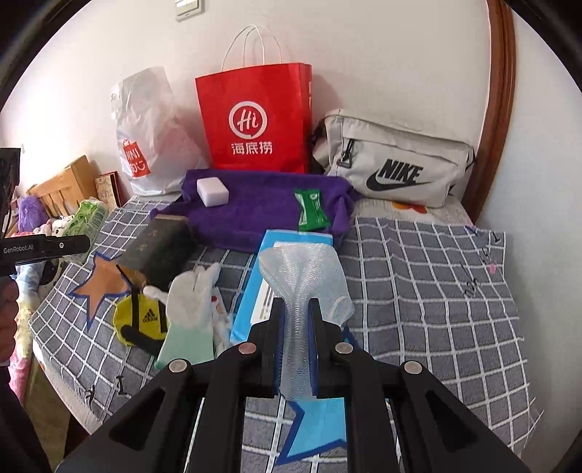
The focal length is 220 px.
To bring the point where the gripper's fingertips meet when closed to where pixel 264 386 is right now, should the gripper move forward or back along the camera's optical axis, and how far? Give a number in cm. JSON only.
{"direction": "back", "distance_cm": 6.9}

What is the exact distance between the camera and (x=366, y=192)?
0.446 metres

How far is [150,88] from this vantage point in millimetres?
302

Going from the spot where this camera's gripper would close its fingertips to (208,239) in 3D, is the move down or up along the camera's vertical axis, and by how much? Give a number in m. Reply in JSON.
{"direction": "up", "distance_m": 0.050}

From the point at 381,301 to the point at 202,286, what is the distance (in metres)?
0.226

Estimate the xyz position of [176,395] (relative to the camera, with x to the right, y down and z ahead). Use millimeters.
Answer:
(-35, 44, 49)

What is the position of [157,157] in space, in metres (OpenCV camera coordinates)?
(-0.305, -0.199, 0.398)

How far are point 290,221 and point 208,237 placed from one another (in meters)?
0.145

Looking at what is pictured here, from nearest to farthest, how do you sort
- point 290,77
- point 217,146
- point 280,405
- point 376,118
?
point 280,405 → point 290,77 → point 376,118 → point 217,146

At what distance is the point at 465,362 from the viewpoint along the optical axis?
195 millimetres

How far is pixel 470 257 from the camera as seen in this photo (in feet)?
1.060

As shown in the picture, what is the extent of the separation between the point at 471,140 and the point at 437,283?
1.501ft

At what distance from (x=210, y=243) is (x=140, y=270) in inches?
5.13

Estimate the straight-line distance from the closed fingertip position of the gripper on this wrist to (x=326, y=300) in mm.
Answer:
21

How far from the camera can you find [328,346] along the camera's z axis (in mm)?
79

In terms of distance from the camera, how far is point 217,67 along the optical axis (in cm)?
40.7

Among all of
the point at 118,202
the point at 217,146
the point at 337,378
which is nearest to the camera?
the point at 337,378

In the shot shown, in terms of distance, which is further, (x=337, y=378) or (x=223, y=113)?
(x=223, y=113)

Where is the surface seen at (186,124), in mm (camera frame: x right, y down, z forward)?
(-314, -352, 519)

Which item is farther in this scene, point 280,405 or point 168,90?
point 168,90

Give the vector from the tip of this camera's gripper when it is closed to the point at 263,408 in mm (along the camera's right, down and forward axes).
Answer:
(-34, 128, 56)

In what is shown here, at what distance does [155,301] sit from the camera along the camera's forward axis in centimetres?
24.9

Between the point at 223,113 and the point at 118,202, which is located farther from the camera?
the point at 118,202

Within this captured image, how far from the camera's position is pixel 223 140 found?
0.444 metres

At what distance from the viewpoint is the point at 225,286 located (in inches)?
11.87

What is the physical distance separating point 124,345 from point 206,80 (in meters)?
0.503

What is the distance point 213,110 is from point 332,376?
50.8 centimetres
